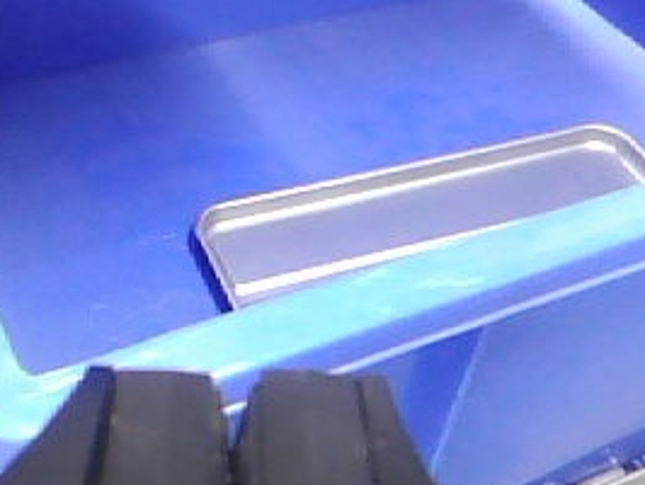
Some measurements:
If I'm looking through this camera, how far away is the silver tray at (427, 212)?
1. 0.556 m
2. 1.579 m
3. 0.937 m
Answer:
1
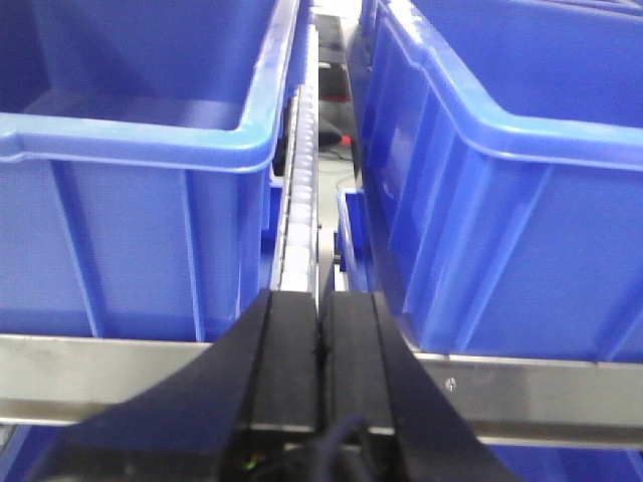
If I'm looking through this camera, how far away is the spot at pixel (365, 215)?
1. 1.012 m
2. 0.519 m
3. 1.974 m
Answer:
2
